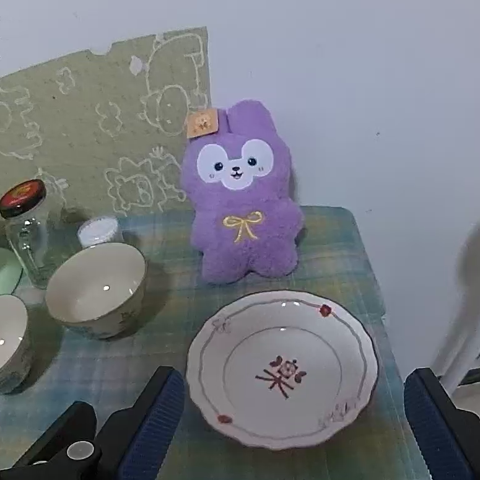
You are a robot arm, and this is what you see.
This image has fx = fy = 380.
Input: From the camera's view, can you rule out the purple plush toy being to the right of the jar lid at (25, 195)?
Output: no
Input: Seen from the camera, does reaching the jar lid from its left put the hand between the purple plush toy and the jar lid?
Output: no
